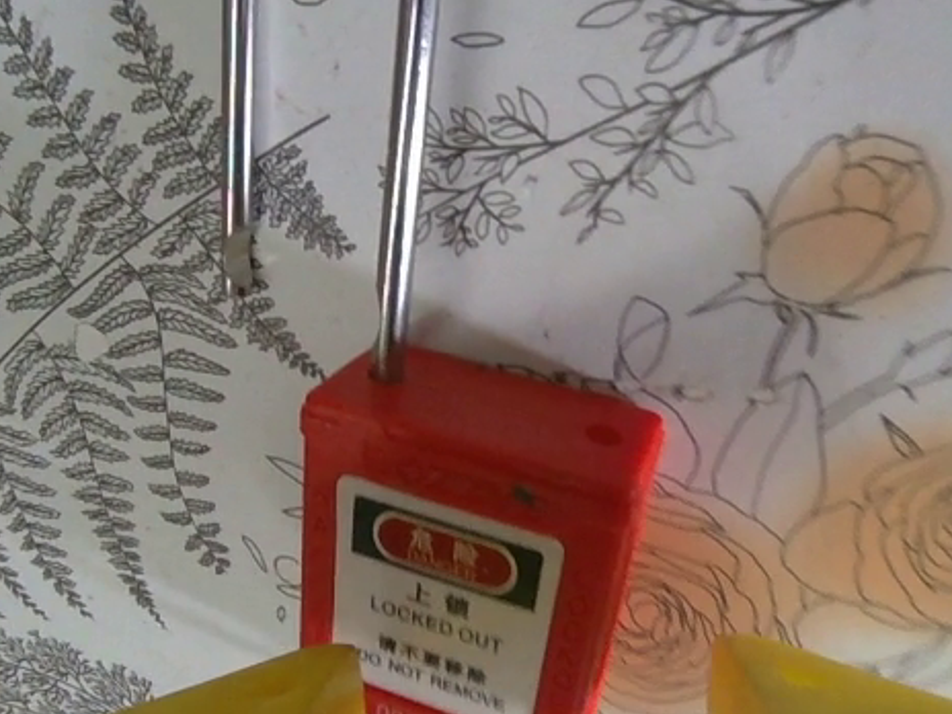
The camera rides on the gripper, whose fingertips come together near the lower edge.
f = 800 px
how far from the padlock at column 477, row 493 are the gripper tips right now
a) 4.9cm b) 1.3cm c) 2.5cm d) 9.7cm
c
